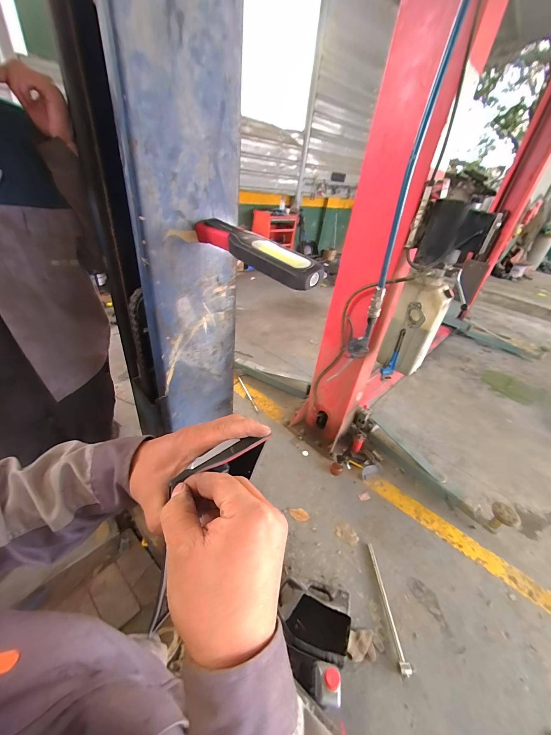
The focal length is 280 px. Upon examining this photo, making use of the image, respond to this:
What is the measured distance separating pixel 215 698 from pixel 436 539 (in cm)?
165.5

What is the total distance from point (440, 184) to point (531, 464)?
6.141 feet

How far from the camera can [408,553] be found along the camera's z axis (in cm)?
135.3

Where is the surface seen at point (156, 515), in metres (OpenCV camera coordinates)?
(-0.103, 0.128, 0.240)

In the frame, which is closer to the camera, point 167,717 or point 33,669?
point 33,669

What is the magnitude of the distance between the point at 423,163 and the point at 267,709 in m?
1.40

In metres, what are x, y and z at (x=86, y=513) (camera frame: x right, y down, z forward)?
(-0.204, 0.158, 0.299)

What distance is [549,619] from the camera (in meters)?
1.19

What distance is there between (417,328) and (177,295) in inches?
40.89

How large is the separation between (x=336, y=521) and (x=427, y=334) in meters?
1.00

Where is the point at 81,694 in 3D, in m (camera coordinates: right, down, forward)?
(-0.157, 0.264, 0.221)

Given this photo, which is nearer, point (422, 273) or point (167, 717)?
point (167, 717)

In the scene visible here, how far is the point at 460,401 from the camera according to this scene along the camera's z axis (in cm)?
239.9

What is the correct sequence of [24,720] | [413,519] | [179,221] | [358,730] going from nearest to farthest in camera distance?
[24,720] → [179,221] → [358,730] → [413,519]

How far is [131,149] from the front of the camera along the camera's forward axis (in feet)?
1.47

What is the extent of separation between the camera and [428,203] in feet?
3.69

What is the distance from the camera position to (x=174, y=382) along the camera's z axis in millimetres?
709

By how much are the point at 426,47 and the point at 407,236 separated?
25.57 inches

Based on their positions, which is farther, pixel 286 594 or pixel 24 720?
pixel 286 594

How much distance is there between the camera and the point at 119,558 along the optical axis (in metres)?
1.18

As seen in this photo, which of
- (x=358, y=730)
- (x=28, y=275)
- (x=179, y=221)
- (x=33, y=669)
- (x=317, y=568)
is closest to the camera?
(x=33, y=669)

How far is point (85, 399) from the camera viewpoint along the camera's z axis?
94.7 centimetres

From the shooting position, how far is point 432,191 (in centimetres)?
109.9
